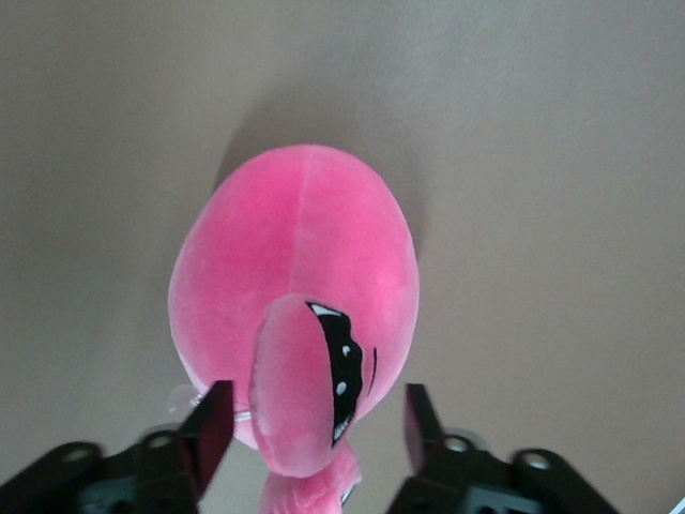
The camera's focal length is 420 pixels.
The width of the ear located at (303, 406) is 4 cm.
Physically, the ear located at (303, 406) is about 6 cm in length.
